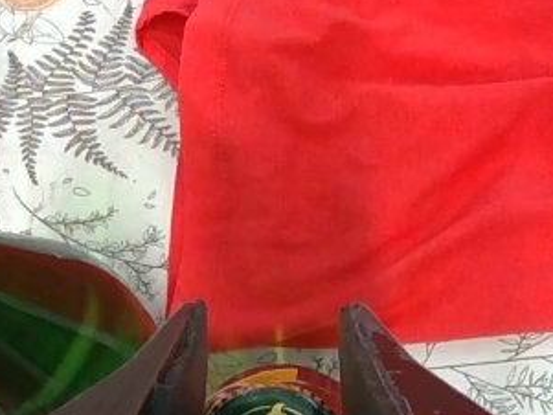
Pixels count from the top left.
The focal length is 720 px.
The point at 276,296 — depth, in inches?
12.1
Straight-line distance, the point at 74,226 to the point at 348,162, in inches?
5.1
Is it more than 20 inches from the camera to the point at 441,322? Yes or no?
no
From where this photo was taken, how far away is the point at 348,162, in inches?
12.9
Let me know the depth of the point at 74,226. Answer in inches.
13.2
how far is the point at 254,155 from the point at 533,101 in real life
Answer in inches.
5.1
